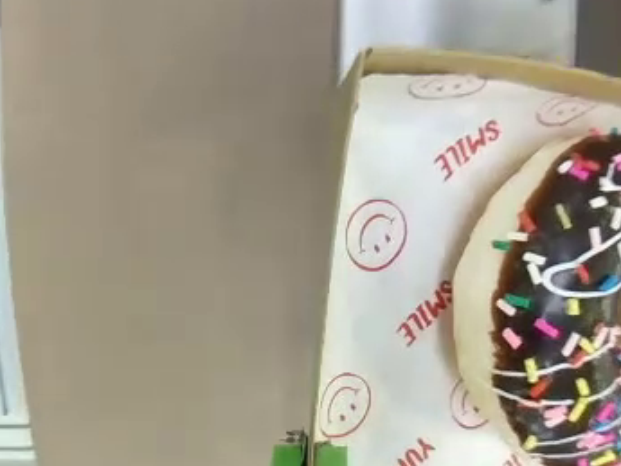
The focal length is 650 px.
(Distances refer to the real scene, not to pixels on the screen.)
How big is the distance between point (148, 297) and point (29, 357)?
0.374ft

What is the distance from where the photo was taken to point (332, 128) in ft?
1.631

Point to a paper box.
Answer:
(416,123)

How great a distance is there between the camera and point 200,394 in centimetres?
53.0

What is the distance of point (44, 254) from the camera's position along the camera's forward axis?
48.0 centimetres

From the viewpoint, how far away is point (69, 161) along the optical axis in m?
0.468

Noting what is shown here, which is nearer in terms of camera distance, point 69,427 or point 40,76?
point 40,76

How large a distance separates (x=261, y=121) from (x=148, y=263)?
0.140 metres

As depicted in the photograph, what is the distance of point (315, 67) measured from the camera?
48.5 cm

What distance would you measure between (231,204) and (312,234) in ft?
0.225

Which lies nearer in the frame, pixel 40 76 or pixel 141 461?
pixel 40 76

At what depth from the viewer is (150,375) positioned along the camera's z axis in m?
0.518

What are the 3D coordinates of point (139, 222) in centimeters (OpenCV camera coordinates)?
(-13.0, -1.0, 48.8)

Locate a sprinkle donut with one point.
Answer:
[603,313]

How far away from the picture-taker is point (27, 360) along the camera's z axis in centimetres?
49.6

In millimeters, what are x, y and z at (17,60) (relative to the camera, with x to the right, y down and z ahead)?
(-216, -134, 443)

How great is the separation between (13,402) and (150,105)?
39.2 cm

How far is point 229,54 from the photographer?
1.548ft
